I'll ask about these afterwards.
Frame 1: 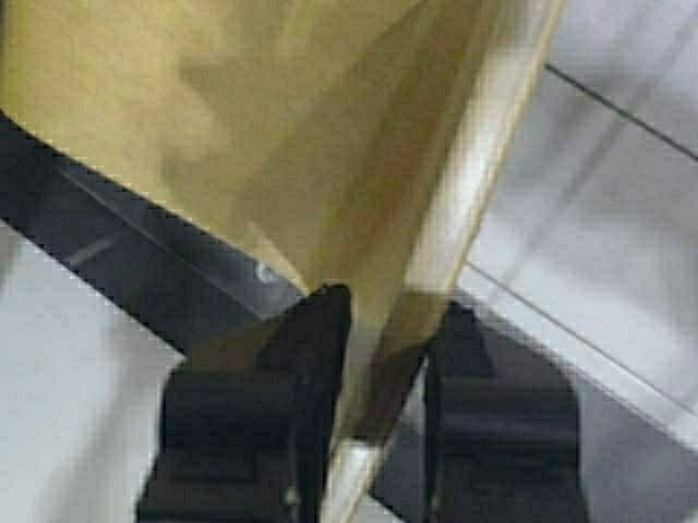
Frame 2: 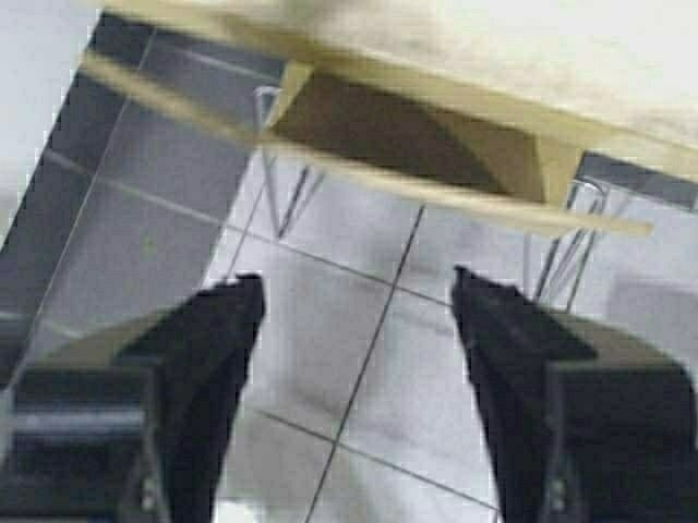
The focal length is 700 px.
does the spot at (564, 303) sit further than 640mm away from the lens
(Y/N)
Y.
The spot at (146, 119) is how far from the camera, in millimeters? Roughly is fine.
1296
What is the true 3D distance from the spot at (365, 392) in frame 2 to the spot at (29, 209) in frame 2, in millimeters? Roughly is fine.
646
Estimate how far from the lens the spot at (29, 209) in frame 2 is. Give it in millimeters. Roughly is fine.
1179
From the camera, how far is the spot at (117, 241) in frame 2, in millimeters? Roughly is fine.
1266
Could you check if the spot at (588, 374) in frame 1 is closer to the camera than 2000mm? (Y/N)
Y.
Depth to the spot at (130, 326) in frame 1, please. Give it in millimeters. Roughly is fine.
1036
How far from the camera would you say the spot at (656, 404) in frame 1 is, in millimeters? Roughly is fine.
972
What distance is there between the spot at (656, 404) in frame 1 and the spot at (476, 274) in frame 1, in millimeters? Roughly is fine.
308
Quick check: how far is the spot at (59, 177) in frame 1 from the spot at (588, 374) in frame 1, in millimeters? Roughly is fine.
907
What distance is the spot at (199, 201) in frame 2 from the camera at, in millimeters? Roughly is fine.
1262
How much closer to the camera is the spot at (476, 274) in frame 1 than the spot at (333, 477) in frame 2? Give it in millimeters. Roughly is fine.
170
